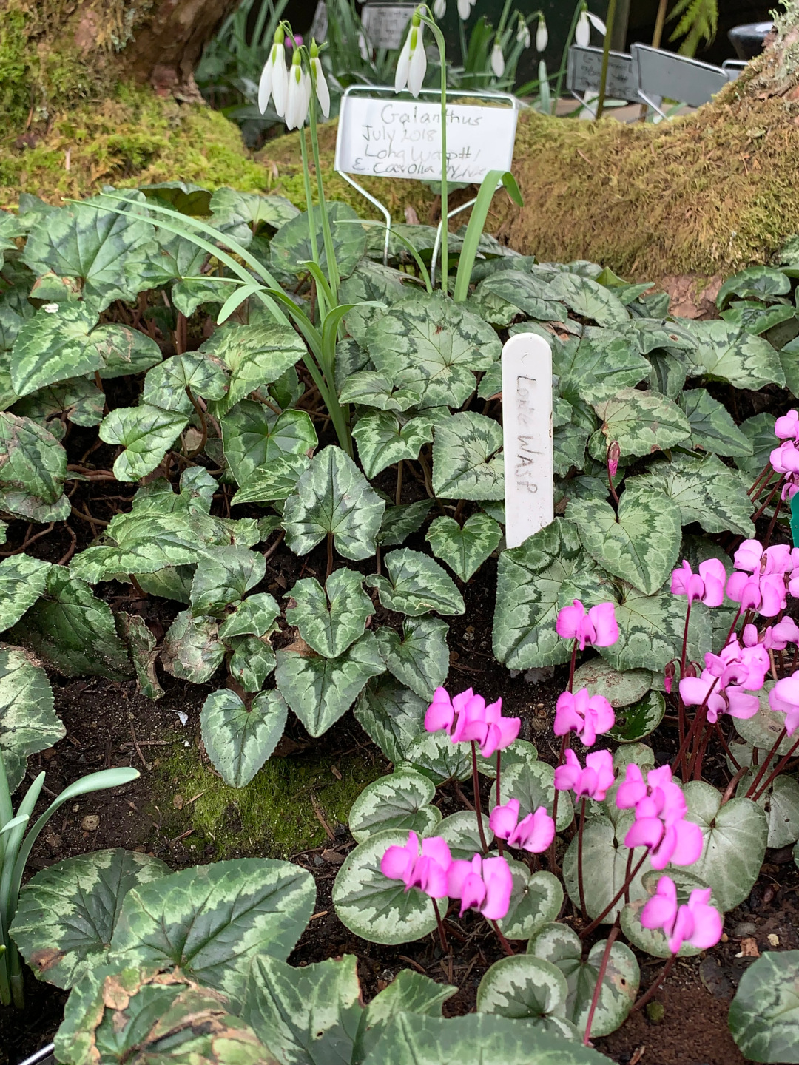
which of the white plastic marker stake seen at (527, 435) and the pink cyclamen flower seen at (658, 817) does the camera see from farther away the white plastic marker stake
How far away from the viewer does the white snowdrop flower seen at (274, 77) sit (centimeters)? 60.2 centimeters
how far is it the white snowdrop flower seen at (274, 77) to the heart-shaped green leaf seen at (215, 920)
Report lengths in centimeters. 38.4 centimeters
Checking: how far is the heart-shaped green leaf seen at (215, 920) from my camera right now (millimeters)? 481 millimeters
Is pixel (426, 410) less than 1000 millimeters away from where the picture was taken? yes
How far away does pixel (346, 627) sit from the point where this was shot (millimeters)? 561 millimeters
